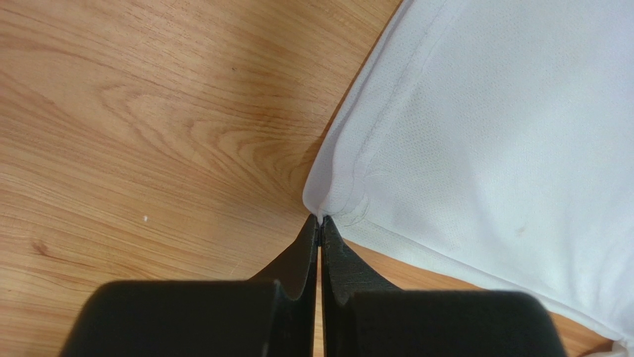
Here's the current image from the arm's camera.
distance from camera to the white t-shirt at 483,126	0.147 metres
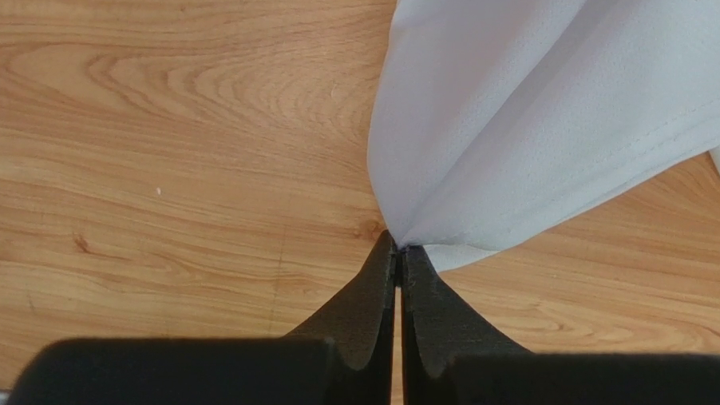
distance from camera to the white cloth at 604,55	0.178 metres
